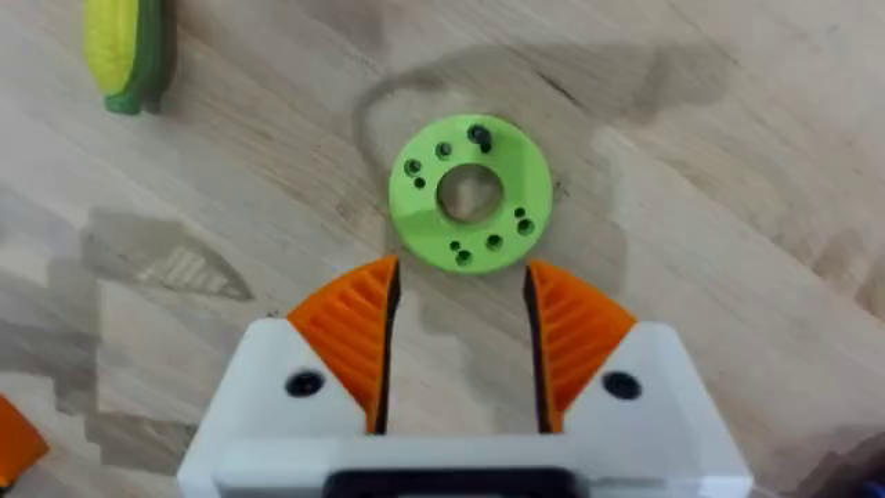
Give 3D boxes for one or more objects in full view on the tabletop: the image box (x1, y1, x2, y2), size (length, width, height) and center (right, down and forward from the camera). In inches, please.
green plastic ring: [389, 115, 553, 274]; [3.4, 3.3, 0.8]; [0.6, -1.2, 11.1] in

